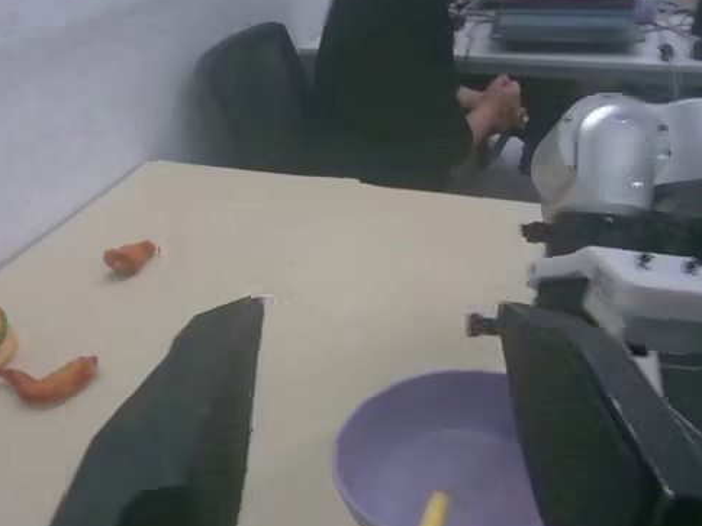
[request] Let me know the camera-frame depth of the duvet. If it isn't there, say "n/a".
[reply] n/a
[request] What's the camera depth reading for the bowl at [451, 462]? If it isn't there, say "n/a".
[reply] Approx. 297 mm.
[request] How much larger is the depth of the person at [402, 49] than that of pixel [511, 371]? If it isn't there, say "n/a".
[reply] Approx. 868 mm.
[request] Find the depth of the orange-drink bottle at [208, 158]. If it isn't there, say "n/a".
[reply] n/a
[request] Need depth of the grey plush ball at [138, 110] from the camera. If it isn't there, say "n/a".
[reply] n/a
